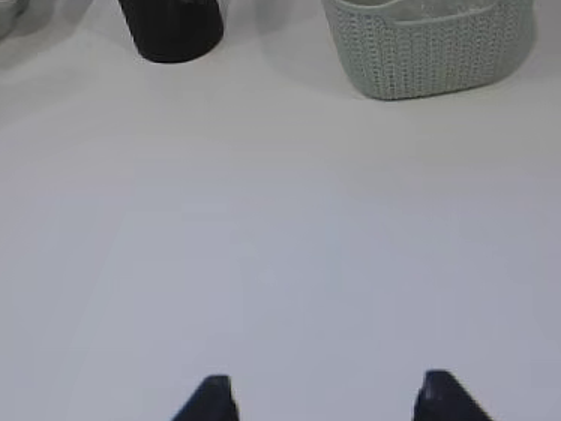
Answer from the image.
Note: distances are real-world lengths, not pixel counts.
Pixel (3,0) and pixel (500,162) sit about 0.446 m from each other.
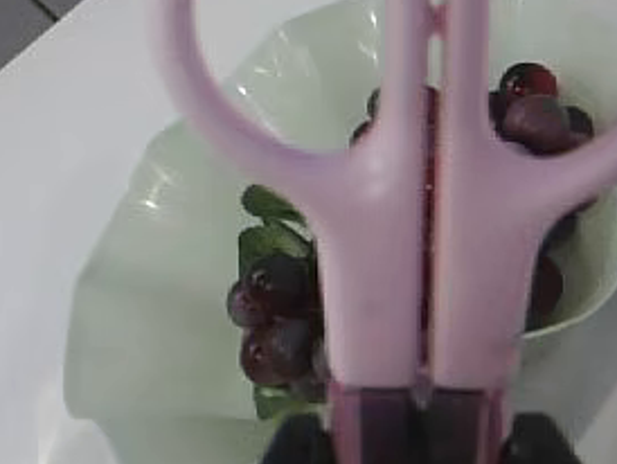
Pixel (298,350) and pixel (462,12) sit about 0.239 m from each other.
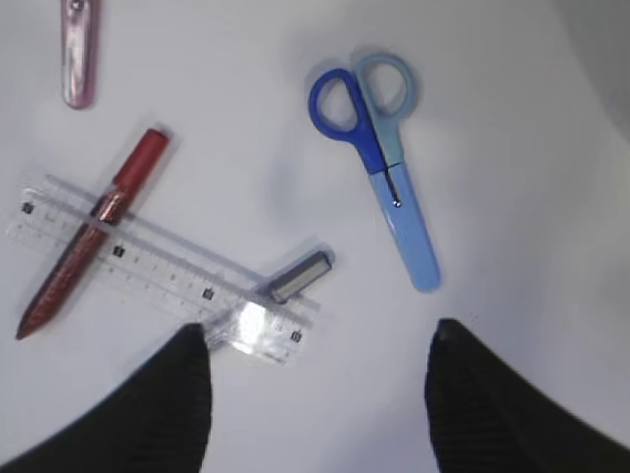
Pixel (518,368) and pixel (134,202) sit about 0.221 m from each other.
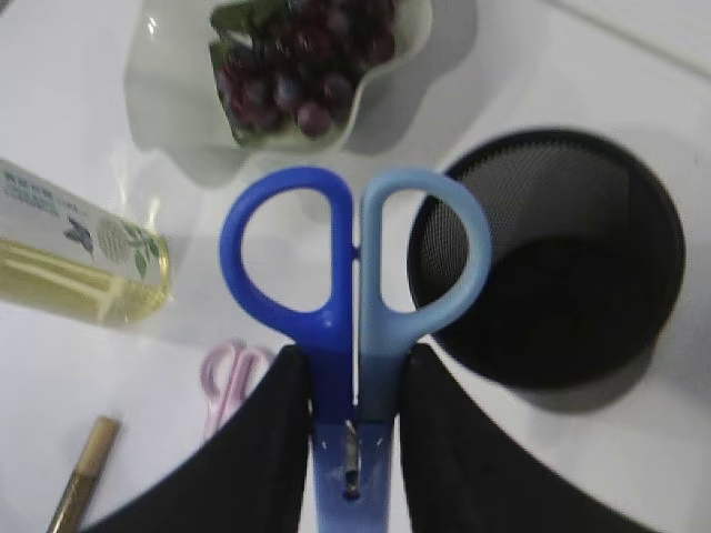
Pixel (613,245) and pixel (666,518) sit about 0.111 m from each other.
